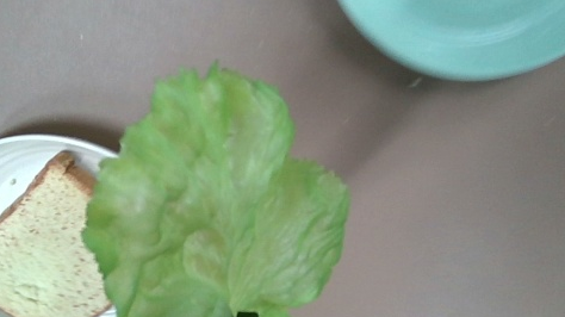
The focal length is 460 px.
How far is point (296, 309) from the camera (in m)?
0.398
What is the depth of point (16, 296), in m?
0.362
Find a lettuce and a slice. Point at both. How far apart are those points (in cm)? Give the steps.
Lettuce: pixel (210, 227), depth: about 14.1 cm
Slice: pixel (33, 266), depth: about 34.8 cm
Gap across the image: about 16.7 cm
Depth gap = 34.8 - 14.1 = 20.7 cm
Distance = sqrt(gap across the image^2 + depth gap^2) = sqrt(16.7^2 + 20.7^2) = 26.6 cm
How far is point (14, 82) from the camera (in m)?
0.313
